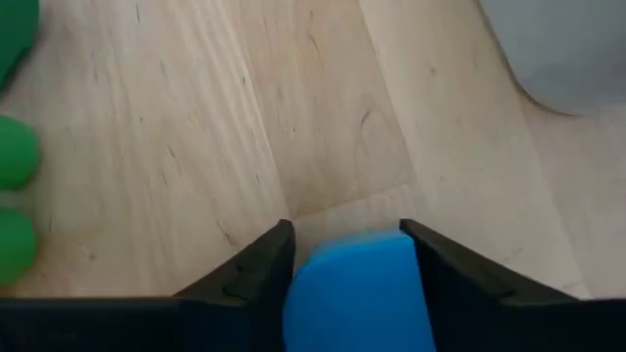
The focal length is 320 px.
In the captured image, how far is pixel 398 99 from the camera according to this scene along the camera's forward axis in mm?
117

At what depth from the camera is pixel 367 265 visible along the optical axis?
0.083 metres

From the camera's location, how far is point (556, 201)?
113 mm

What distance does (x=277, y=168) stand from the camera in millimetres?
114

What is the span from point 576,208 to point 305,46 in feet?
0.378

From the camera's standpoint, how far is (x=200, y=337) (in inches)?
1.57

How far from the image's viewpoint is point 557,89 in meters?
0.112

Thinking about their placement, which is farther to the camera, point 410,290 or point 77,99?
point 77,99

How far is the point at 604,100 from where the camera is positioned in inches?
4.42

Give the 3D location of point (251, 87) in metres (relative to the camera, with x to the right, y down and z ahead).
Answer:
(-0.023, -0.033, 0.117)

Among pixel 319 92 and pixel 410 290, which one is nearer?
pixel 410 290

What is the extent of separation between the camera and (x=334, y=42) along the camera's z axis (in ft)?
0.389

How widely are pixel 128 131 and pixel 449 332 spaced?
0.120 m

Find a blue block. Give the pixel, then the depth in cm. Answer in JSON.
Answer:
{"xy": [360, 290], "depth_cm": 8.3}

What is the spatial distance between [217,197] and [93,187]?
4.5 centimetres

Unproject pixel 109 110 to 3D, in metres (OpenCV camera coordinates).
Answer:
(-0.076, -0.025, 0.116)
